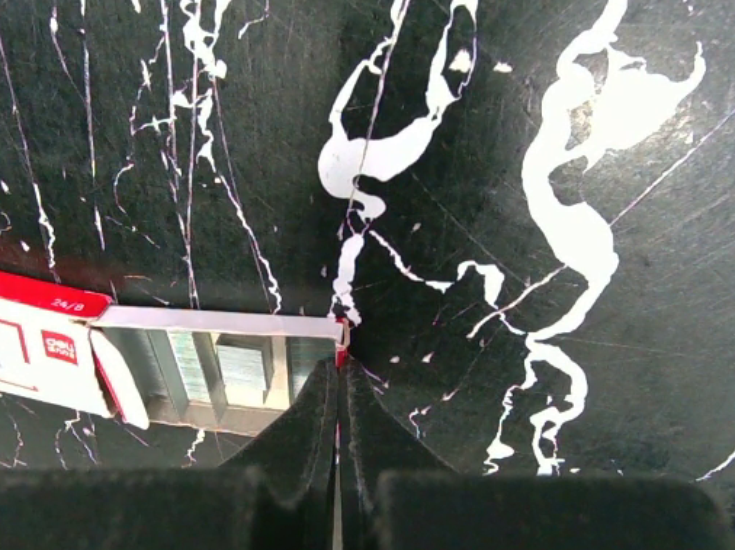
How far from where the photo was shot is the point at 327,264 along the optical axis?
0.132 metres

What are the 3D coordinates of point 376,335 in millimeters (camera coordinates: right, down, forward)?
(2, 15, 142)

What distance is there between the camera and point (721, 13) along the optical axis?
9.2cm

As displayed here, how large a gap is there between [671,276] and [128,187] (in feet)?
0.391

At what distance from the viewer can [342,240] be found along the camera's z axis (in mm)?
127

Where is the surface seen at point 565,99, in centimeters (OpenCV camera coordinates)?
(3.5, -3.1, 10.3)

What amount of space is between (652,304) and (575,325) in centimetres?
1.6

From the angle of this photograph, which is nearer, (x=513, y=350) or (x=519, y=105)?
(x=519, y=105)

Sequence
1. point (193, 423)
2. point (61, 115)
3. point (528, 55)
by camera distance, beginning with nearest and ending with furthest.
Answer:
point (528, 55) < point (61, 115) < point (193, 423)

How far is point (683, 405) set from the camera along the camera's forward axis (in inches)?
5.49

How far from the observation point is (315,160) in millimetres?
117

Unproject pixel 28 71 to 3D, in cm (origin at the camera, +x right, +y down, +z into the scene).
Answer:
(-7.0, -4.2, 11.5)

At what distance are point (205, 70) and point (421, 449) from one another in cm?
8.0

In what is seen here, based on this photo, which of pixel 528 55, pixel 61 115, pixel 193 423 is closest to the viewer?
pixel 528 55

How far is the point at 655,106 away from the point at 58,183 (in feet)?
0.411

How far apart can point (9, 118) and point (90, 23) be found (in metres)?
0.032

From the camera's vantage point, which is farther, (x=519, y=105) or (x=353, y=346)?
(x=353, y=346)

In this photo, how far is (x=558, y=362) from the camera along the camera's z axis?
0.138 meters

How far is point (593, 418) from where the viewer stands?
0.481 ft

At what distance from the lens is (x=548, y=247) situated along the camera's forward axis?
12.0 centimetres

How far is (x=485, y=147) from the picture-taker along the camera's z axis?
11.0 cm

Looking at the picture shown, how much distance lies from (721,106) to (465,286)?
5.8 cm

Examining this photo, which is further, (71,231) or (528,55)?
(71,231)
